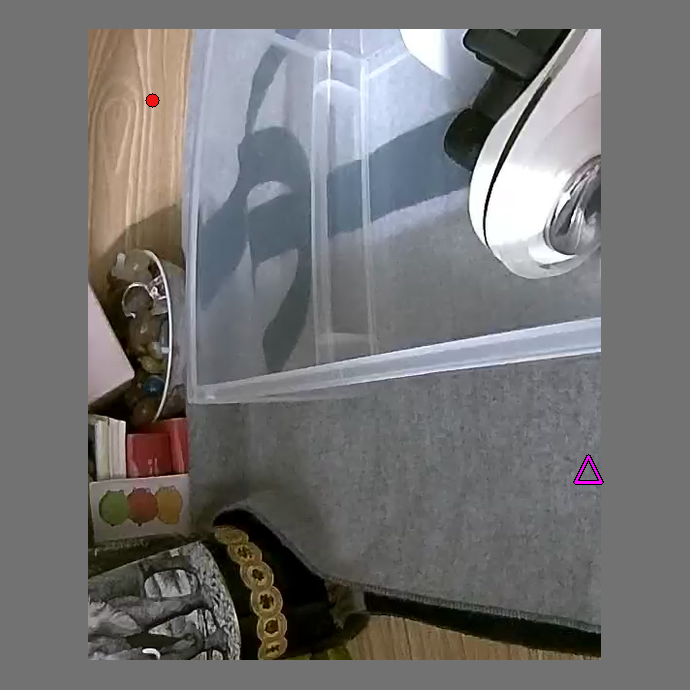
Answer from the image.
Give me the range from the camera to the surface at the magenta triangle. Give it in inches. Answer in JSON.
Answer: {"answer_in": 6.7}
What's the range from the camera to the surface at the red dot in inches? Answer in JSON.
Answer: {"answer_in": 17.5}
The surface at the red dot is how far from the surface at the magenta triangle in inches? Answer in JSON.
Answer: {"answer_in": 17.0}
